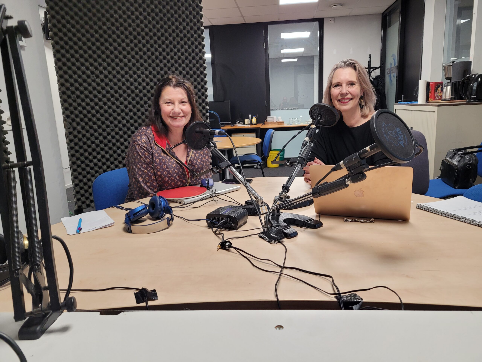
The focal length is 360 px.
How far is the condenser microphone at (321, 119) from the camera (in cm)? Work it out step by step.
Edge pixels: (302, 145), (339, 118)
True span across the line of sight ≈ 17.9 cm
Apparent span = sqrt((339 - 302)^2 + (145 - 118)^2) = 46 px
Depth = focal length * true span / apparent span = 360 * 17.9 / 46 = 140.1 cm
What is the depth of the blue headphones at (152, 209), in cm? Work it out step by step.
Edge pixels: (125, 215), (173, 215)
True span across the line of sight ≈ 16.6 cm
Apparent span = 173 - 125 = 48 px
Depth = focal length * true span / apparent span = 360 * 16.6 / 48 = 124.5 cm
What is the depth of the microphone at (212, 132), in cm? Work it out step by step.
Edge pixels: (195, 132), (225, 132)
True span across the line of sight ≈ 12.0 cm
Apparent span = 225 - 195 = 30 px
Depth = focal length * true span / apparent span = 360 * 12.0 / 30 = 144.0 cm
